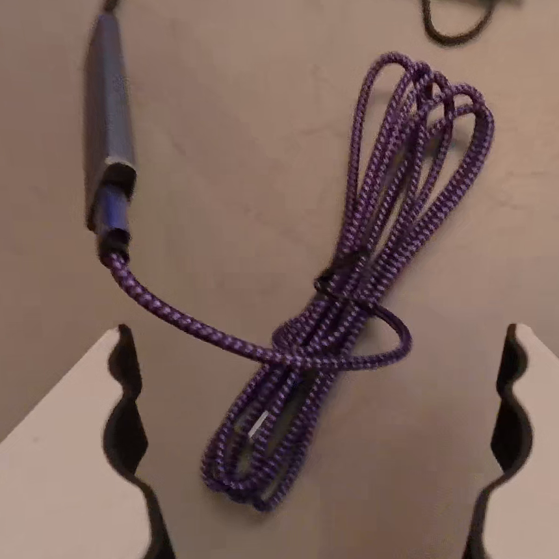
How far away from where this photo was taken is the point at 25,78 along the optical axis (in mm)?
234

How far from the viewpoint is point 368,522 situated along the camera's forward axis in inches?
6.55

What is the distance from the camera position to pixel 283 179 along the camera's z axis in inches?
8.22

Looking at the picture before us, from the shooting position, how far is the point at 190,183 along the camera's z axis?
0.697 feet

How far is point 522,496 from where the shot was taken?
0.072m

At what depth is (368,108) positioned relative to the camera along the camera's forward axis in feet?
0.699

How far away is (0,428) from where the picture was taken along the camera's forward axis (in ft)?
0.626

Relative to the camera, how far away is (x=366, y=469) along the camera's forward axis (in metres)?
0.172

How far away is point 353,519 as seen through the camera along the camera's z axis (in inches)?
6.58

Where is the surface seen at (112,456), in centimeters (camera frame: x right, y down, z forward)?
(-2.8, 3.0, 8.7)

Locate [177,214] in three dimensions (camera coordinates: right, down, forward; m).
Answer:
(-0.037, -0.022, 0.209)

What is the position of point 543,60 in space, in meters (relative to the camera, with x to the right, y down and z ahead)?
(0.103, -0.081, 0.211)
